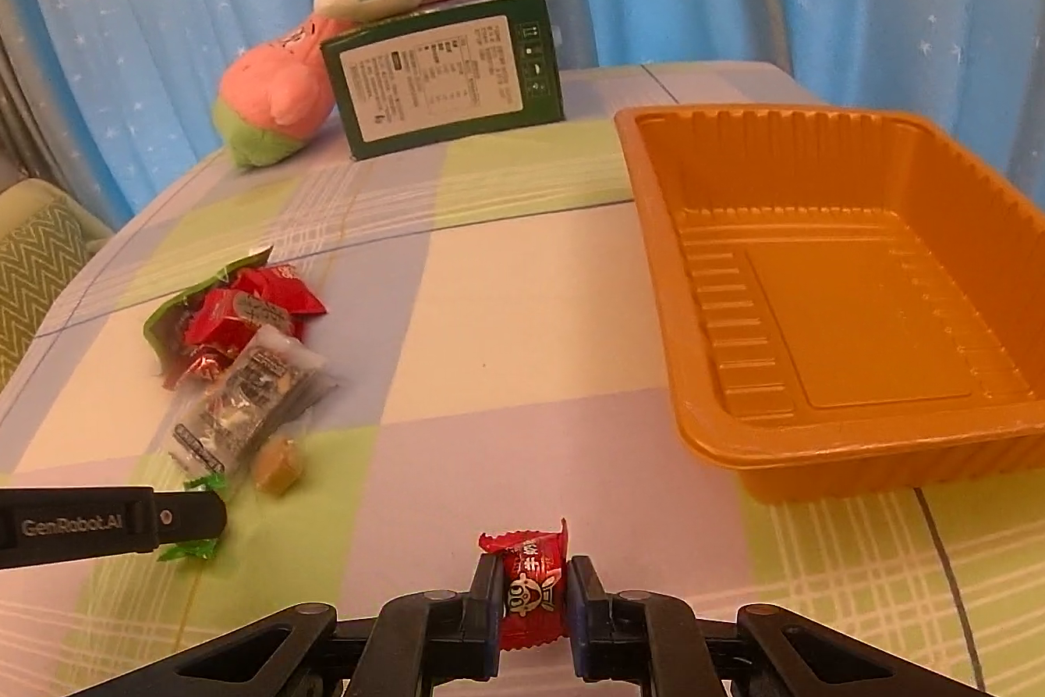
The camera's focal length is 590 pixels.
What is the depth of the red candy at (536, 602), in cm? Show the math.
Real size ≈ 2.8 cm
Opposite edges: (522, 532), (544, 643)
Size in the image = √((544 − 522)² + (643 − 532)²) = 113 px
Depth = focal length × real size ÷ size in the image = 590 × 2.8 ÷ 113 = 14.6 cm
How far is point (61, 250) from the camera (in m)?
0.94
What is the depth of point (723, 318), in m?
0.27
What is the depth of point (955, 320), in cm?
24.7
